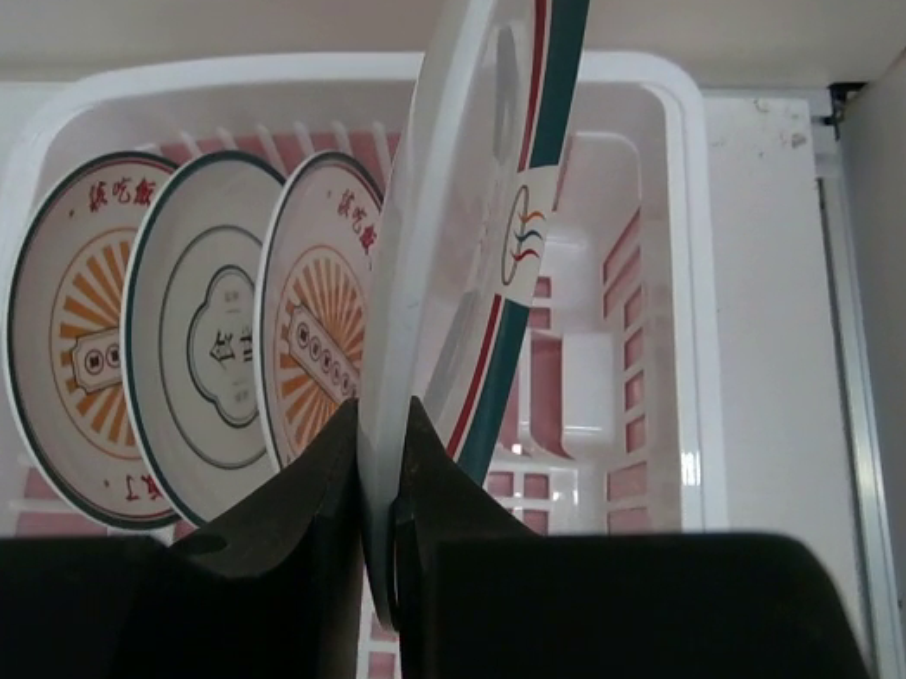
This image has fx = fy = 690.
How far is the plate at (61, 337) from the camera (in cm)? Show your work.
Physical size ≈ 14.8 cm
Opposite edges: (89, 161), (89, 517)
Apparent size = 517 - 161 = 356 px
Depth = focal length * physical size / apparent size = 690 * 14.8 / 356 = 28.7 cm
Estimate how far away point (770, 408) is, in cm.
40.3
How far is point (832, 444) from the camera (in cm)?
39.5
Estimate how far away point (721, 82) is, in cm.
47.0
